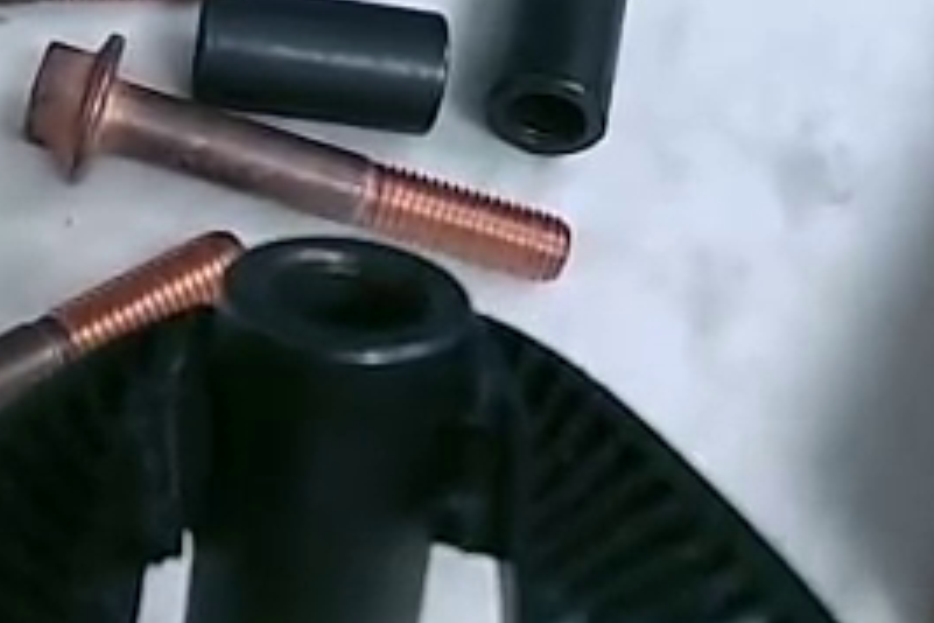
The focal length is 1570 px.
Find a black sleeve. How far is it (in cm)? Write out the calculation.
Position in the image: (316, 526)
Edge pixels: (201, 485), (438, 509)
Size in pixels = √((438 − 201)² + (509 − 485)²) = 238 px
Real size ≈ 1.9 cm
Distance from the camera = focal length × real size / size in pixels = 1570 × 1.9 / 238 = 12.5 cm
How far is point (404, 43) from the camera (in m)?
0.214
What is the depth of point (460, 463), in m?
0.123
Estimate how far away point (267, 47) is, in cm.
20.9
